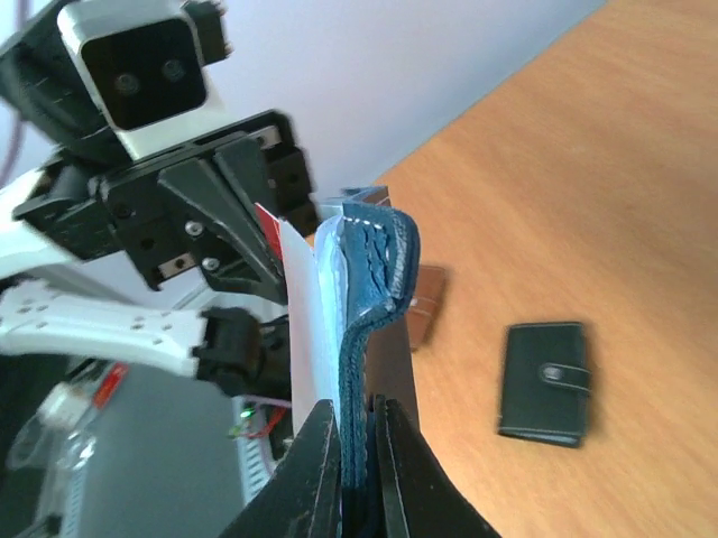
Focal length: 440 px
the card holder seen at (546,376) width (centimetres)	7.3
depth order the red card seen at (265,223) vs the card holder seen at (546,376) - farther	card holder
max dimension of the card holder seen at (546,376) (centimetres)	10.6
